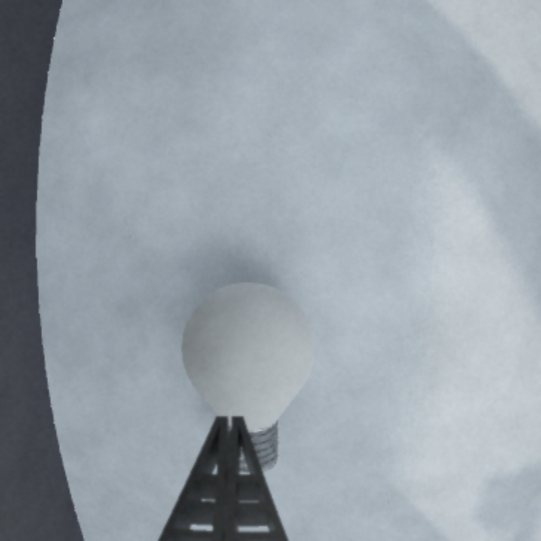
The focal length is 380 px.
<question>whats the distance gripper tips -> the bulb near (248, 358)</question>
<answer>The bulb near (248, 358) is 2.6 cm away.</answer>
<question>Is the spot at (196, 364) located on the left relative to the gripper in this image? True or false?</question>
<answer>true</answer>
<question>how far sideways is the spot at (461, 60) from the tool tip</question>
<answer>Something like 11.7 cm right.</answer>
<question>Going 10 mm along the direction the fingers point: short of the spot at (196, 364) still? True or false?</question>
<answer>true</answer>
